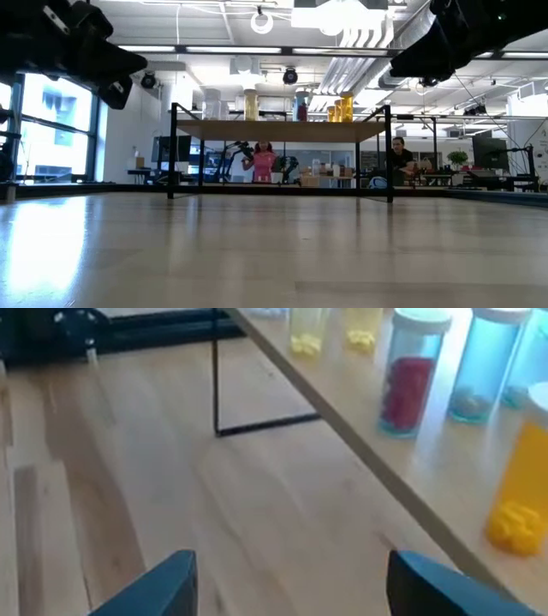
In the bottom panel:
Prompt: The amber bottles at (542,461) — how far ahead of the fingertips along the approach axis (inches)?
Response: 3.0 in

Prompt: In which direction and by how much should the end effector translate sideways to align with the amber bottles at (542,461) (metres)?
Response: 0.089 m to the right

